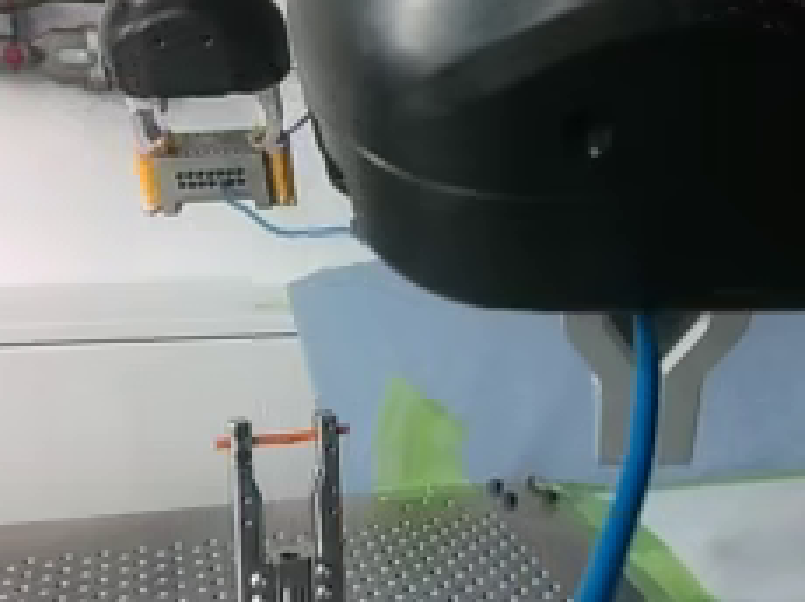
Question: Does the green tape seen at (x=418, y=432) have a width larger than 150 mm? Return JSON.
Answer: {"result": false}

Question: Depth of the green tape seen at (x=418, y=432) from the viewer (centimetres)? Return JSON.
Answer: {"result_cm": 76.7}

